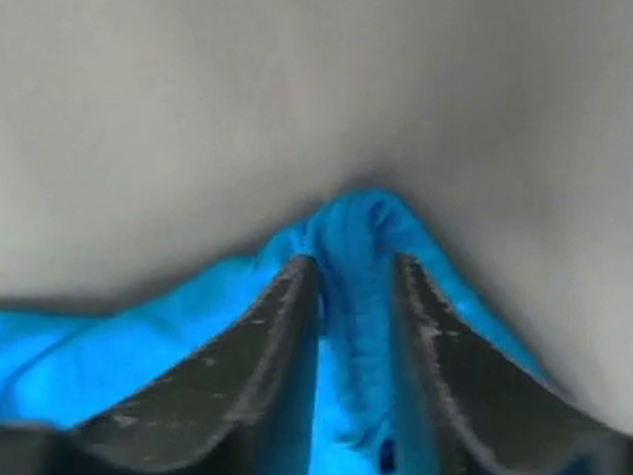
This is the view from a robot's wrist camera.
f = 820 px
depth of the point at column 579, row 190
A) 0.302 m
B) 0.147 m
B)

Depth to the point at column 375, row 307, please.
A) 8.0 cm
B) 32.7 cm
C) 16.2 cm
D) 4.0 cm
C)

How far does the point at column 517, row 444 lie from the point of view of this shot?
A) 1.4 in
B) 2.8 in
B)

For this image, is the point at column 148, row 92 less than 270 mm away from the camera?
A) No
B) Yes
B)

